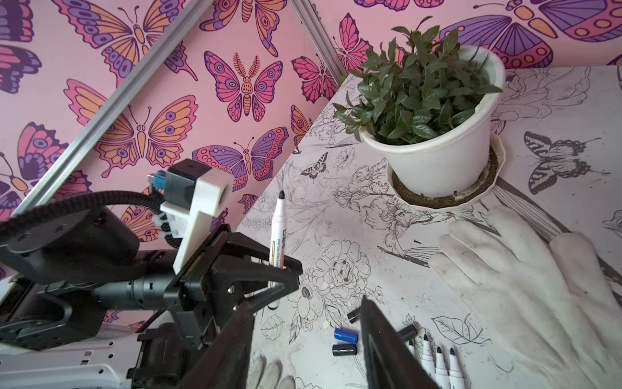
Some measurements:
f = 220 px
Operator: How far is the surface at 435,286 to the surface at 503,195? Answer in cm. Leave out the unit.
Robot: 14.9
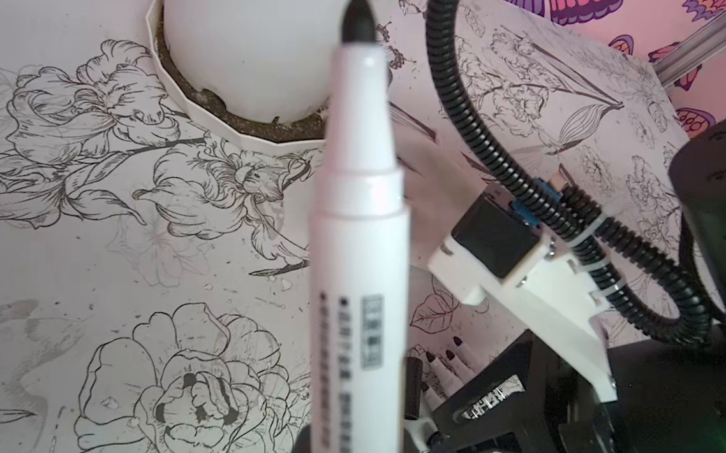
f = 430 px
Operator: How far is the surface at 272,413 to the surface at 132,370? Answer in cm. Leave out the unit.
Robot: 7.7
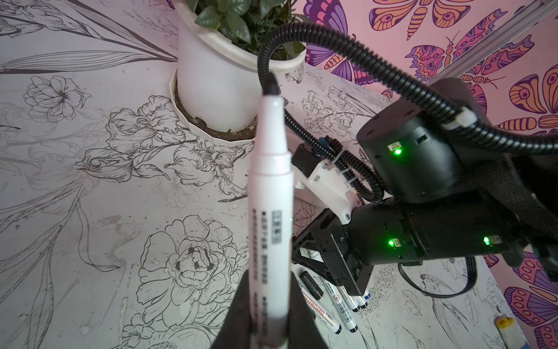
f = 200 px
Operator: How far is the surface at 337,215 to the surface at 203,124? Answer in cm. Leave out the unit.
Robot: 22.2
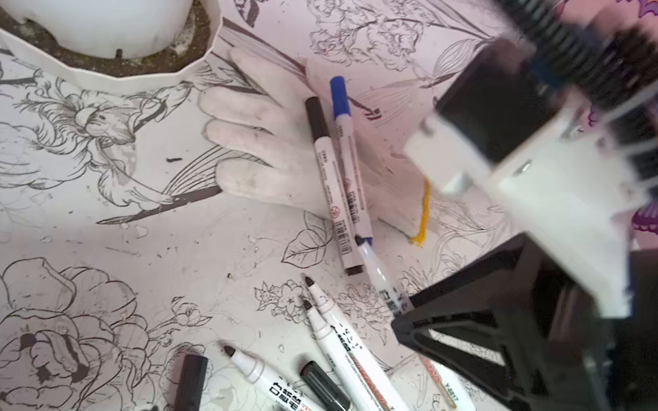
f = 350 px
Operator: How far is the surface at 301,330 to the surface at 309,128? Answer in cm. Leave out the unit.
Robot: 15.5
